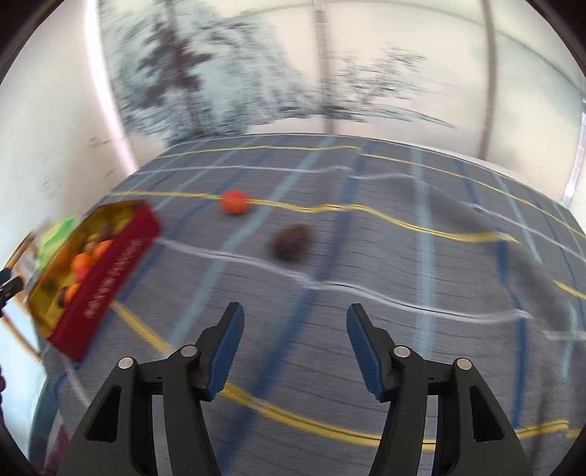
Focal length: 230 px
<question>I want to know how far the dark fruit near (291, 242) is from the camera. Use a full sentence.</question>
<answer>The distance from the camera to the dark fruit near (291, 242) is 20.8 centimeters.</answer>
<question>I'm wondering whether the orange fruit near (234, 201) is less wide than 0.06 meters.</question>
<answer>yes</answer>
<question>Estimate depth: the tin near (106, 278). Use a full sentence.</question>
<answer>From the viewpoint of this photo, the tin near (106, 278) is 19.5 centimeters away.</answer>
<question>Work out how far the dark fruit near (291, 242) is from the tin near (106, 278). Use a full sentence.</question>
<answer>The distance from the dark fruit near (291, 242) to the tin near (106, 278) is 22.1 centimeters.</answer>
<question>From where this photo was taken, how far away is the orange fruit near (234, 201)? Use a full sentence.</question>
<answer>The orange fruit near (234, 201) is at a depth of 27.9 centimeters.</answer>
